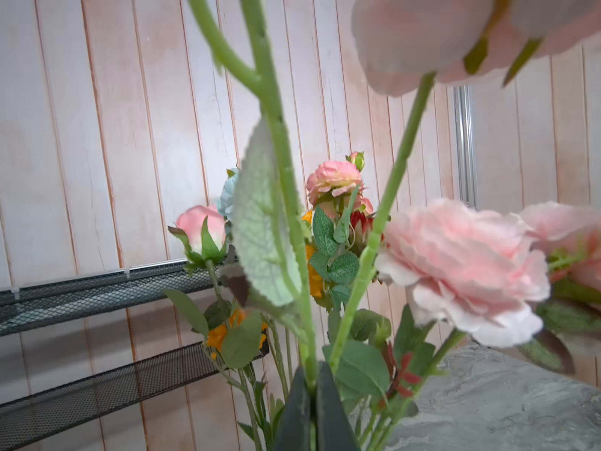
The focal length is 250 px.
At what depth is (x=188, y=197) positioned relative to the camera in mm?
457

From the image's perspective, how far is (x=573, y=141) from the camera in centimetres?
55.8

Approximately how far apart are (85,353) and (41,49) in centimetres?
41.4

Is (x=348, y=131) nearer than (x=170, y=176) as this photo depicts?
No

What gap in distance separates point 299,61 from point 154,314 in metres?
0.548

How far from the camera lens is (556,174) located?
1.931ft

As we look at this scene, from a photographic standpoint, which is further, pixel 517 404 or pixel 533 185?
pixel 533 185

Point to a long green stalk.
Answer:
(286, 176)

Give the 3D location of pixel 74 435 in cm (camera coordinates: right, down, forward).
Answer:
(-32.6, 28.4, 37.5)

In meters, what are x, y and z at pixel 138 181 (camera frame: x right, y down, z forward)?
(-0.261, -0.066, 0.425)

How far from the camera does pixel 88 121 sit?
398 millimetres

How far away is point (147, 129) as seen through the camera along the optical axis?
0.434 metres

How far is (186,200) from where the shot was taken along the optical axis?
1.493 ft

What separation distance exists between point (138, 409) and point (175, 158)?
1.269 ft

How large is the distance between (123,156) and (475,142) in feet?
2.892

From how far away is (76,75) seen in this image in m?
0.394

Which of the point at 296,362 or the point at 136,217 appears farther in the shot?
the point at 296,362

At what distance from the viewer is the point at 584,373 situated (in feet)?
1.874
